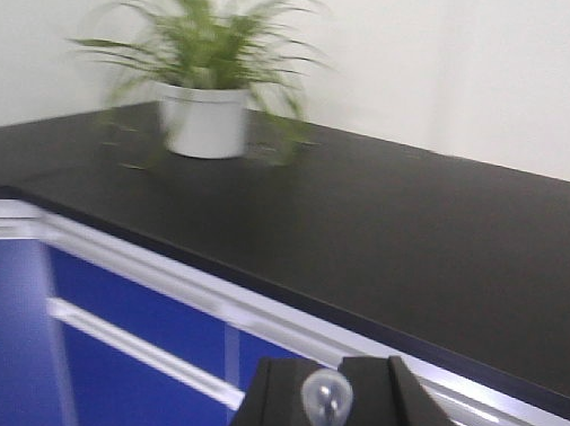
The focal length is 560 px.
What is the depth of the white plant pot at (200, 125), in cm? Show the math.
Actual size ≈ 11.9 cm
Opposite edges: (198, 156), (203, 90)
Size in the image = √((203 − 198)² + (156 − 90)²) = 66 px
Distance = focal length × actual size / size in the image = 560 × 11.9 / 66 = 101.0 cm
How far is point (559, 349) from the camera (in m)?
0.566
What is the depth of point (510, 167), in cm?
121.1
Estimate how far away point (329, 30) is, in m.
1.307
